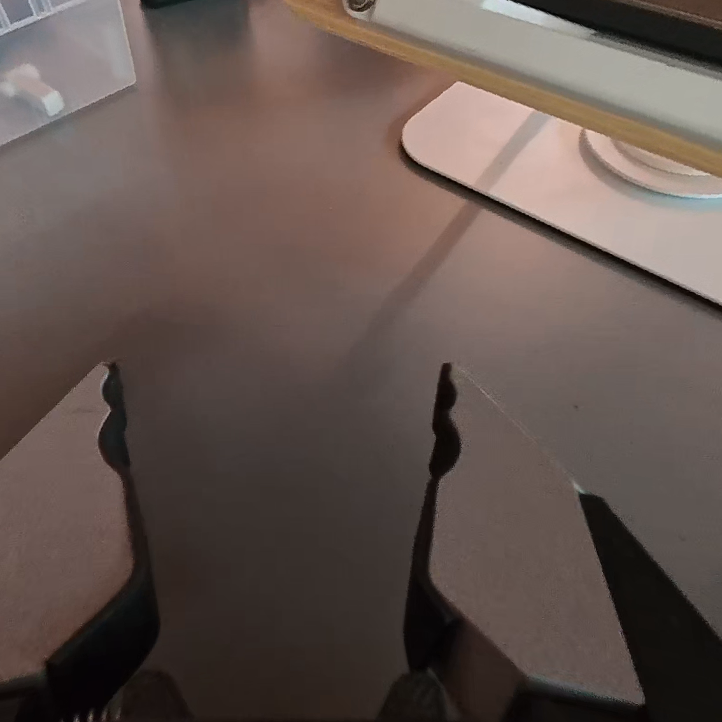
So how far away from us is the spot at pixel (x=127, y=640) in this picture?
a. 23.1 centimetres
b. 12.0 centimetres
c. 6.3 centimetres
c
What's the range from the camera to the dark desk at pixel (x=265, y=261)?
a. 5.1 centimetres
b. 11.0 centimetres
c. 23.7 centimetres
c
what is distance of the white connector at pixel (x=34, y=90) to the camera
a. 52.1 centimetres
b. 98.6 centimetres
c. 27.5 centimetres
c
Report the depth value at the spot at pixel (x=207, y=123).
a. 18.7 centimetres
b. 29.7 centimetres
c. 11.7 centimetres
b
